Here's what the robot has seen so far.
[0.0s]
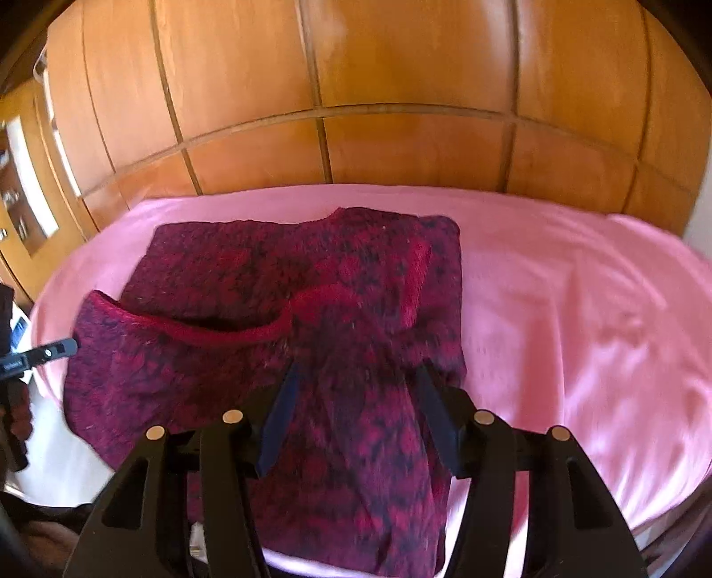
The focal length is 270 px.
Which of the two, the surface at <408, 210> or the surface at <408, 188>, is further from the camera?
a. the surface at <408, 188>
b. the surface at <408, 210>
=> a. the surface at <408, 188>
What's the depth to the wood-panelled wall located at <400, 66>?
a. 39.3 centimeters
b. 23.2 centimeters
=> a. 39.3 centimeters
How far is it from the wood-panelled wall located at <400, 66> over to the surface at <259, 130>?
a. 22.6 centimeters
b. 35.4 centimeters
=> b. 35.4 centimeters
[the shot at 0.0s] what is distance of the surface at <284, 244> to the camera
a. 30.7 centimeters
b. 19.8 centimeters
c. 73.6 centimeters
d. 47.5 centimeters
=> a. 30.7 centimeters
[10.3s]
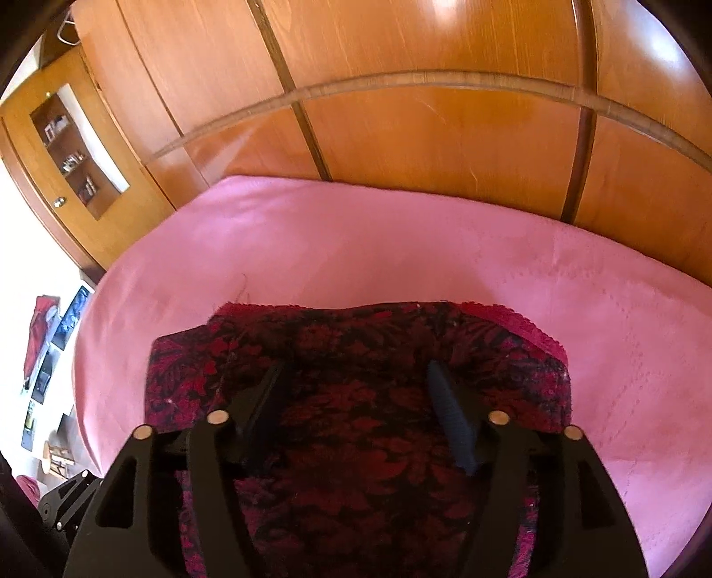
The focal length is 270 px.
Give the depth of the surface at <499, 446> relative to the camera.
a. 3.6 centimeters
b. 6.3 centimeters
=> b. 6.3 centimeters
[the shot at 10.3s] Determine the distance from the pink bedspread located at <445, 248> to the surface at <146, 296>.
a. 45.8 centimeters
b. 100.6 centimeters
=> a. 45.8 centimeters
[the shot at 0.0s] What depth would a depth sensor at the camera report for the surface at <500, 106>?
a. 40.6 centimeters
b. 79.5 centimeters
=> a. 40.6 centimeters
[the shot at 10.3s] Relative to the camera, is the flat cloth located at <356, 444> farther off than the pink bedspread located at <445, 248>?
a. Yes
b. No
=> b. No
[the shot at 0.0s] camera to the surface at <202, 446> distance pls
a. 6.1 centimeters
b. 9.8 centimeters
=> a. 6.1 centimeters
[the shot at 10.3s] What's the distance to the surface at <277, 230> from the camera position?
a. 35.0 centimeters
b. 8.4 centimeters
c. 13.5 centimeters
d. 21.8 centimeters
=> a. 35.0 centimeters
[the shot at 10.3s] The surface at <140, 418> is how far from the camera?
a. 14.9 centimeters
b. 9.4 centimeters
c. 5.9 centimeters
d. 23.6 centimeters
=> d. 23.6 centimeters
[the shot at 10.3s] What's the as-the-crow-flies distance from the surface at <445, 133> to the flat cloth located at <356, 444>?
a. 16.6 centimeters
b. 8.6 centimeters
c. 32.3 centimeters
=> c. 32.3 centimeters
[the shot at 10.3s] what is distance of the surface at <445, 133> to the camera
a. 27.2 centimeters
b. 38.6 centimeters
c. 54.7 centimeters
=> a. 27.2 centimeters
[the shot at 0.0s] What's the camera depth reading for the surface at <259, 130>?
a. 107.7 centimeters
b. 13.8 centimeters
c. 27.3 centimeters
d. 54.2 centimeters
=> d. 54.2 centimeters
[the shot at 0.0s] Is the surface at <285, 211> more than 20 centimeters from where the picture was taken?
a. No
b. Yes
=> b. Yes
